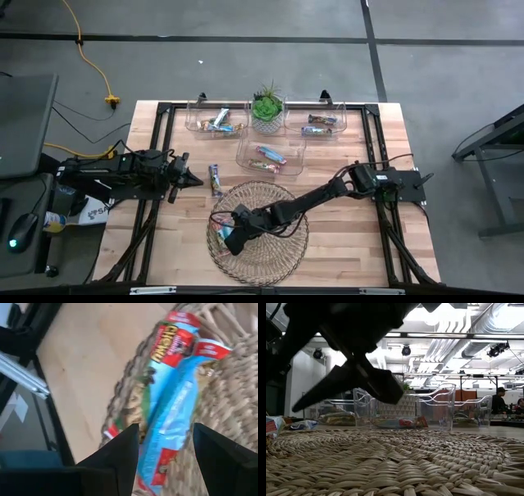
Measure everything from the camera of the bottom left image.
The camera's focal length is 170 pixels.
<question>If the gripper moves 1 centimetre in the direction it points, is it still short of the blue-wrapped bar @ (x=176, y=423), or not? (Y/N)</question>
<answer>Y.</answer>
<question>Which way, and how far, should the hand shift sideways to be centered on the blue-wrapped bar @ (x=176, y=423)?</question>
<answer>Right: 0.9 centimetres.</answer>
